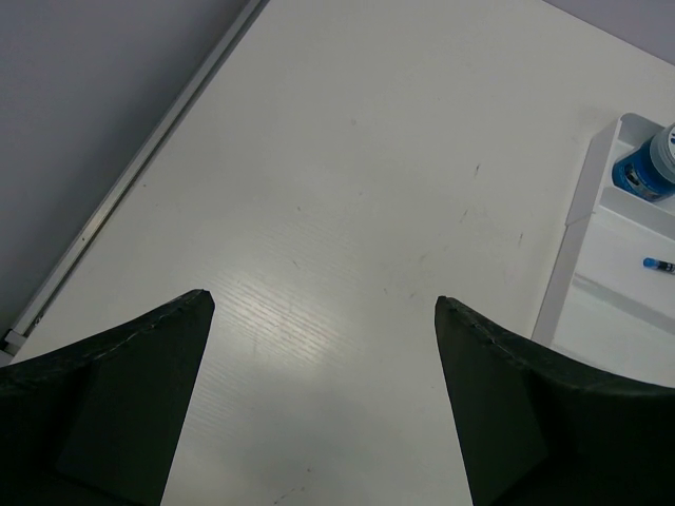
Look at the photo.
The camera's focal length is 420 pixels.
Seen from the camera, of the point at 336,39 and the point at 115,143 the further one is the point at 336,39.
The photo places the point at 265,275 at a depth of 39.1 cm.
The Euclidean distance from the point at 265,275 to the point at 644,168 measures 39.8 cm.
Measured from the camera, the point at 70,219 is 38.8 cm away.
